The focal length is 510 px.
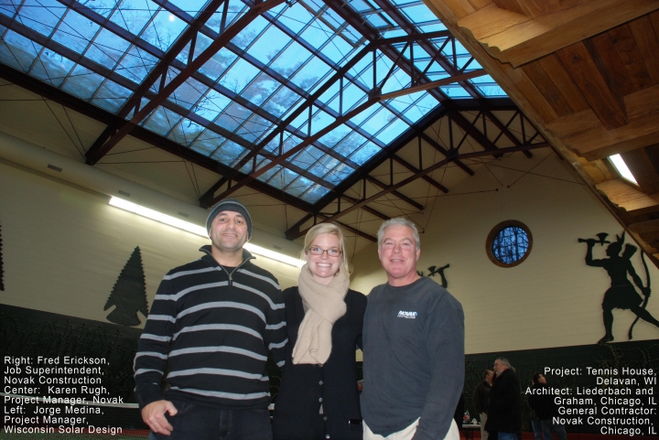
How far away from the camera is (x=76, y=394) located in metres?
12.4

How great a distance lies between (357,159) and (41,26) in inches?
368

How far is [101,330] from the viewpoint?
517 inches

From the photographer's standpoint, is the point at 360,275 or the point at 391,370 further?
the point at 360,275

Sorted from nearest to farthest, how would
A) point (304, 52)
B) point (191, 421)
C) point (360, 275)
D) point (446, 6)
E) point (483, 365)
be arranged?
point (191, 421) < point (446, 6) < point (304, 52) < point (483, 365) < point (360, 275)

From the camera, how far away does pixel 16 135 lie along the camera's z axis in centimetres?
1277

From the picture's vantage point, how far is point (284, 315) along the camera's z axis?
244 centimetres

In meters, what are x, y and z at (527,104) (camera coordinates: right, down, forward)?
(1.60, -0.93, 4.09)

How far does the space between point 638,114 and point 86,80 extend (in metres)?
12.1

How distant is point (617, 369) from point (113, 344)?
12835 mm

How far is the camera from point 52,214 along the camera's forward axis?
12.9 m

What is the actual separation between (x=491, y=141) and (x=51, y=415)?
14.3 meters

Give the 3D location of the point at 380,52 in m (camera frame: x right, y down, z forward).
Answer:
(1.30, -4.30, 12.97)

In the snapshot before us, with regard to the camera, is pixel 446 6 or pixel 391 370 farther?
pixel 446 6

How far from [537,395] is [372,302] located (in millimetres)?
6982

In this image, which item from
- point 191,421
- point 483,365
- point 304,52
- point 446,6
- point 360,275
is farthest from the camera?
point 360,275

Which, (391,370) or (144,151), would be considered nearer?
(391,370)

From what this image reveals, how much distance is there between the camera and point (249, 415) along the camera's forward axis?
2074mm

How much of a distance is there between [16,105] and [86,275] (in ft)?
15.0

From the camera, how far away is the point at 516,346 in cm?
1454

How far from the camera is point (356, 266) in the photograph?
1997cm

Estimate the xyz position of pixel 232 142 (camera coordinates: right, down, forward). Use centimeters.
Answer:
(-280, -225, 1464)

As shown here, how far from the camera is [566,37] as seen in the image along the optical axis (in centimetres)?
312
